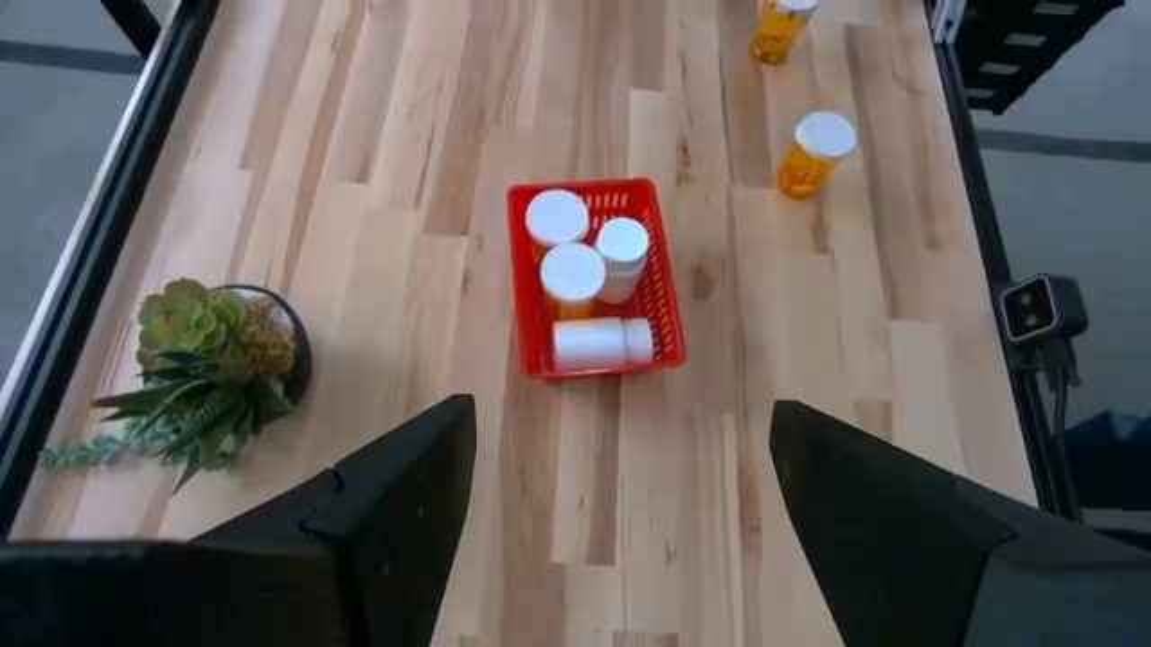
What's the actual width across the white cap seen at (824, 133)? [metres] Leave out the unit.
0.048
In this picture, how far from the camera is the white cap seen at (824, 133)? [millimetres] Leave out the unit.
469
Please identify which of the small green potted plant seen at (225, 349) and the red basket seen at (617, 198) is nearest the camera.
small green potted plant
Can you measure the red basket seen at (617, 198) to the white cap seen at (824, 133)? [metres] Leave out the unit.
0.178
